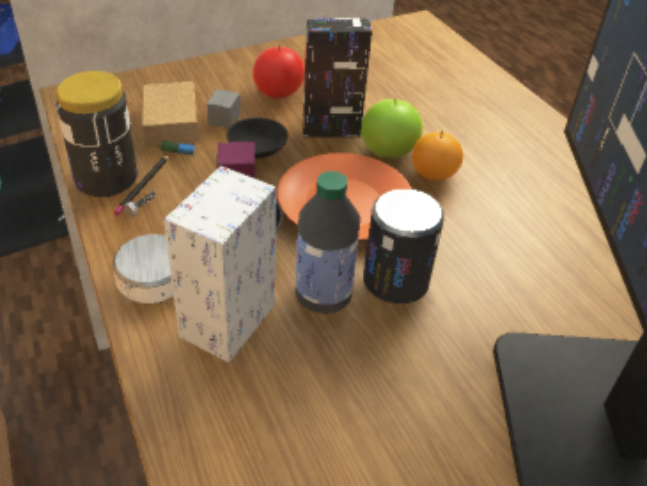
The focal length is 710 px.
| shallower of the point at x=85, y=391 and the point at x=614, y=160 | the point at x=614, y=160 |
| distance to the point at x=280, y=82 minus distance to the bottle at x=327, y=247 | 334 mm |
| real distance the point at x=194, y=242 to the can at x=144, y=270 | 164 mm |
| the point at x=316, y=64 depth (from camera) | 947 mm |
| foreground pick, the box at x=335, y=77 vs the can at x=144, y=270 | the can |
| the point at x=559, y=414 depth | 706 mm |
